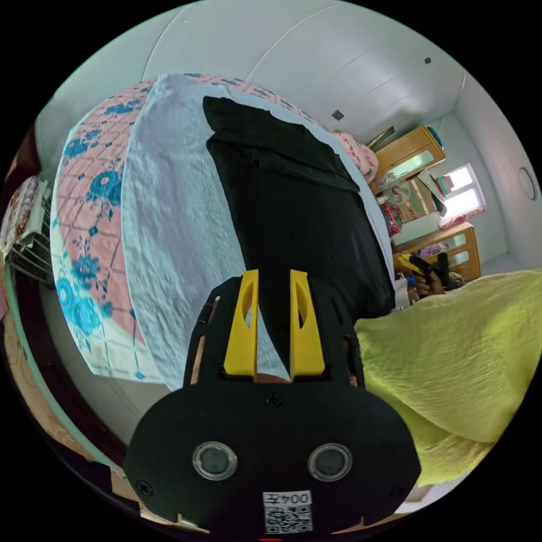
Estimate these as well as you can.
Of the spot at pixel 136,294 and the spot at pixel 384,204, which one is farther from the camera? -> spot at pixel 384,204
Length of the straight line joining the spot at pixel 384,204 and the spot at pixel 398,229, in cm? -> 62.9
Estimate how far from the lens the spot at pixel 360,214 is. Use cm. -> 56.3
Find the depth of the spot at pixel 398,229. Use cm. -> 251.7
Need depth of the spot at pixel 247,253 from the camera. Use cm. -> 24.6
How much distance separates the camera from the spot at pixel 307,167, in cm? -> 40.3
